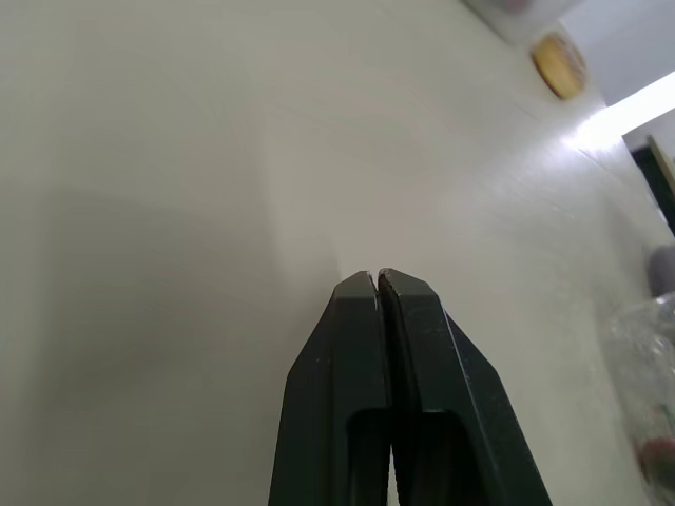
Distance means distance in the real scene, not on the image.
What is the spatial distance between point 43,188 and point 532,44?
0.559 m

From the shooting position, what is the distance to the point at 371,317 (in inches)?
2.79

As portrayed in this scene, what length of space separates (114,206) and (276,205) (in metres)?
0.046

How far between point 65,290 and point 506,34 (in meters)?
0.467

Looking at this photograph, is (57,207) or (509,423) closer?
(509,423)

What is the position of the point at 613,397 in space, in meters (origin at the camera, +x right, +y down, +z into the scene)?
(0.169, 0.089, 0.251)

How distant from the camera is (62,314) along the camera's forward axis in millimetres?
78

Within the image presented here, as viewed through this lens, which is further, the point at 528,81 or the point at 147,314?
the point at 528,81

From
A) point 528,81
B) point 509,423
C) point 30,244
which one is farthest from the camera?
point 528,81

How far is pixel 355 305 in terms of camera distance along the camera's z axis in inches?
2.89

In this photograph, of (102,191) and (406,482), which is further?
(102,191)

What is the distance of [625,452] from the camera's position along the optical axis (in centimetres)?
23.2

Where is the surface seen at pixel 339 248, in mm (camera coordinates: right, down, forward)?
(0, -2, 136)

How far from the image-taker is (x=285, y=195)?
13.0 cm

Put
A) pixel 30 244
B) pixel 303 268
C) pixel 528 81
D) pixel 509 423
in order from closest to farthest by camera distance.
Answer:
pixel 509 423 < pixel 30 244 < pixel 303 268 < pixel 528 81

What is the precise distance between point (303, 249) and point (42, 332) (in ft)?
0.225

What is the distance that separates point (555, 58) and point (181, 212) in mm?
513

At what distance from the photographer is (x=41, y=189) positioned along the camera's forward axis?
0.084 m

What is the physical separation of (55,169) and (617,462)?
0.281m

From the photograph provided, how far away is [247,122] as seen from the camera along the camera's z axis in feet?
0.431

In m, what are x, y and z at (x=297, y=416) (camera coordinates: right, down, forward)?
(-0.006, 0.024, 0.060)

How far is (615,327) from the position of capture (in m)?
0.299

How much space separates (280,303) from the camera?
112mm
